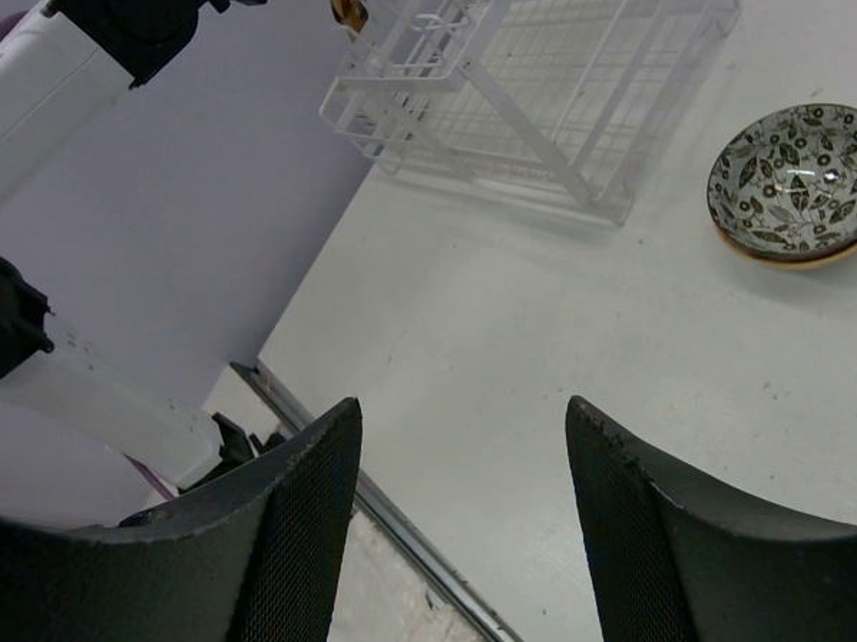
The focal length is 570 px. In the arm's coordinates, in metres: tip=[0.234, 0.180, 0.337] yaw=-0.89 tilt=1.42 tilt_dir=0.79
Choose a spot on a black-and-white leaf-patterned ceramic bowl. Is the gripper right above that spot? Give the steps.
Black-and-white leaf-patterned ceramic bowl: pixel (807, 181)
Spot straight below the gripper: (752, 539)
Gap right in the picture ≈ 0.102 m
Gap up in the picture ≈ 0.244 m
Picture right, in the arm's axes = (cos(yaw), sin(yaw)) = (cos(-0.89), sin(-0.89)) = (0.629, -0.777)
Picture up, in the arm's axes = (-sin(yaw), cos(yaw)) = (0.777, 0.629)
Move = gap right × picture right + gap up × picture up = 0.102 × (0.629, -0.777) + 0.244 × (0.777, 0.629) = (0.254, 0.074) m
Target = tip + move = (0.234, 0.180) + (0.254, 0.074) = (0.488, 0.254) m
Distance to move = √(0.254² + 0.074²) = 0.265 m
Lined up (within 0.02 m)? 0.265 ≥ 0.02, so no
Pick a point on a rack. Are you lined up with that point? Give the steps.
Rack: pixel (482, 79)
Spot straight below the gripper: (752, 539)
Gap right in the picture ≈ -0.058 m
Gap up in the picture ≈ 0.272 m
Picture right, in the arm's axes = (cos(yaw), sin(yaw)) = (cos(-0.89), sin(-0.89)) = (0.629, -0.777)
Picture up, in the arm's axes = (-sin(yaw), cos(yaw)) = (0.777, 0.629)
Move = gap right × picture right + gap up × picture up = -0.058 × (0.629, -0.777) + 0.272 × (0.777, 0.629) = (0.175, 0.216) m
Target = tip + move = (0.234, 0.180) + (0.175, 0.216) = (0.409, 0.396) m
Distance to move = √(0.175² + 0.216²) = 0.278 m
Lined up (within 0.02 m)? 0.278 ≥ 0.02, so no
